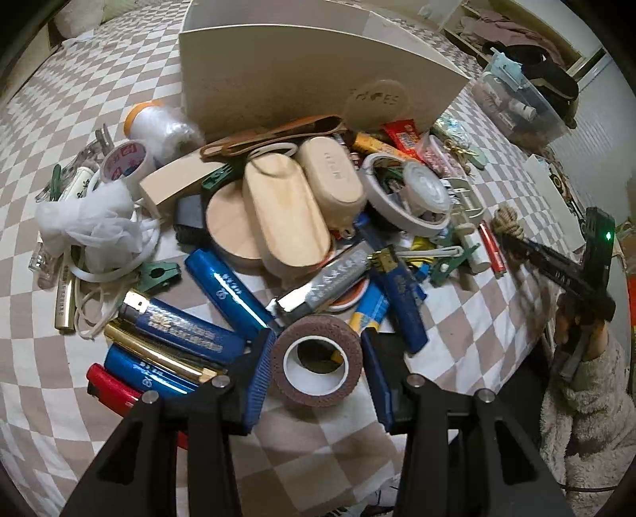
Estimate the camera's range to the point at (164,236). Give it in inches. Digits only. 5.9
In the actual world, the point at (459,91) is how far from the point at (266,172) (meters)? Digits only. 0.269
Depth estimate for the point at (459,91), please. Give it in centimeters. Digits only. 19.9
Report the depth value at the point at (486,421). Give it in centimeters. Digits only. 5.0
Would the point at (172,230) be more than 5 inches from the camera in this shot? yes
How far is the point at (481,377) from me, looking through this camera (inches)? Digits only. 6.9
